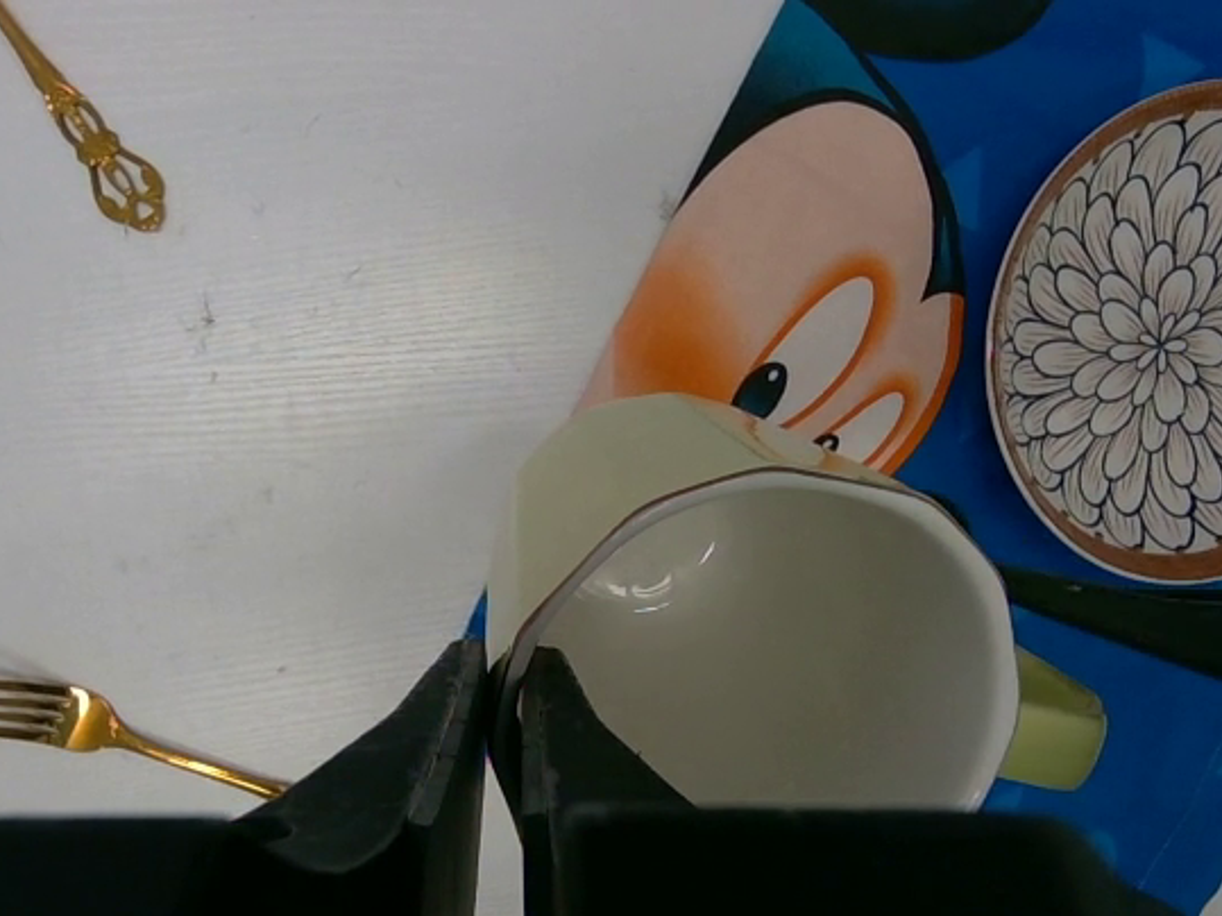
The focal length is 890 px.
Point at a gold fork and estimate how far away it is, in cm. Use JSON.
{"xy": [60, 715], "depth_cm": 36.1}
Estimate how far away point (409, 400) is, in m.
0.359
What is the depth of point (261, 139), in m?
0.336
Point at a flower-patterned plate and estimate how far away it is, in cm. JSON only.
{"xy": [1132, 316], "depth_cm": 38.6}
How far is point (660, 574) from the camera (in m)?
0.213
